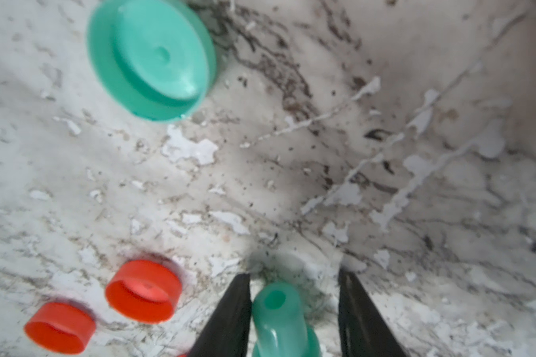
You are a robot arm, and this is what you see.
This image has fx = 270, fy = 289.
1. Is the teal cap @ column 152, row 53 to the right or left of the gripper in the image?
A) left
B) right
A
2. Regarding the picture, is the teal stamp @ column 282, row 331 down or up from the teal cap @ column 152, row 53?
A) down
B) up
A
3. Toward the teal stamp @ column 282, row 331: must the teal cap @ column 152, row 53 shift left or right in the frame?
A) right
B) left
A
